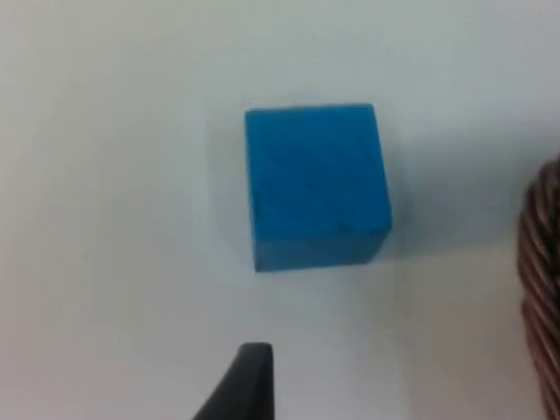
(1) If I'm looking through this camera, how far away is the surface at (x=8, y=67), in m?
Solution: 0.289
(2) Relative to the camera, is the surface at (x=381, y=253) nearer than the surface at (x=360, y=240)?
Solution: no
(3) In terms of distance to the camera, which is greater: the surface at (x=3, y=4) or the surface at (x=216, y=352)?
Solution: surface at (x=3, y=4)
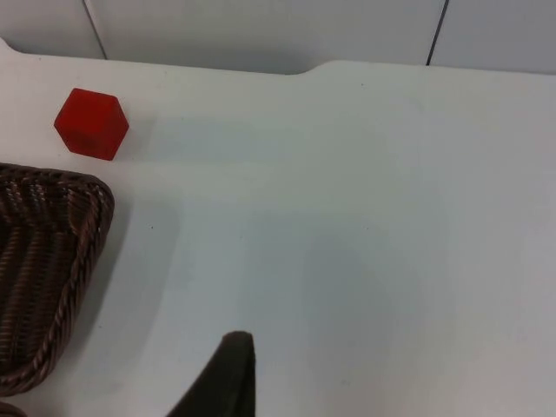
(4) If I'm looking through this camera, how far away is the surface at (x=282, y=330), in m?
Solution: 0.471
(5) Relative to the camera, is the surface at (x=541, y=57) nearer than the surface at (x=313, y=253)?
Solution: no
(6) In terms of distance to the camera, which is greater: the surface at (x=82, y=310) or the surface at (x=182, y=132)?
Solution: surface at (x=182, y=132)
